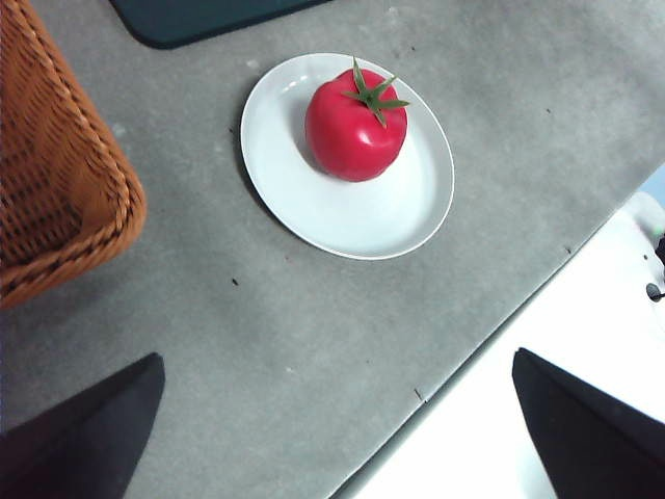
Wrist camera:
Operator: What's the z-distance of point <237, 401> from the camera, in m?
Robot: 0.310 metres
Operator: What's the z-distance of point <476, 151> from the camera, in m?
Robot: 0.462 metres
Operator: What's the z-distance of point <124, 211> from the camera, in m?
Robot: 0.261 metres
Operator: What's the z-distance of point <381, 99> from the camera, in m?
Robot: 0.342 metres
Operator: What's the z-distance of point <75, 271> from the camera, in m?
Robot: 0.247 metres
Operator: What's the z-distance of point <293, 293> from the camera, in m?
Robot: 0.348 metres
